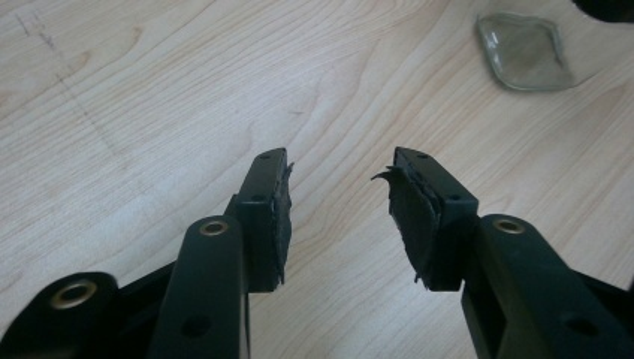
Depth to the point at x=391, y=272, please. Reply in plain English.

Maybe 0.176 metres.

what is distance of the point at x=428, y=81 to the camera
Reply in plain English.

That's 0.220 metres.

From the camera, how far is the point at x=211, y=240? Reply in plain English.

I'd estimate 0.070 metres.

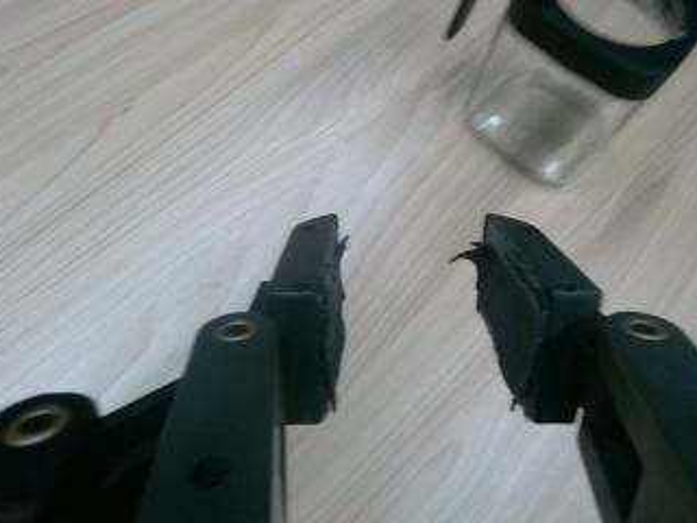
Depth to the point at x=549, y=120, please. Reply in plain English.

Maybe 0.265 metres.

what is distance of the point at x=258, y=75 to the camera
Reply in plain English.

That's 0.266 metres.

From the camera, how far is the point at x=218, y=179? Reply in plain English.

I'd estimate 0.236 metres.

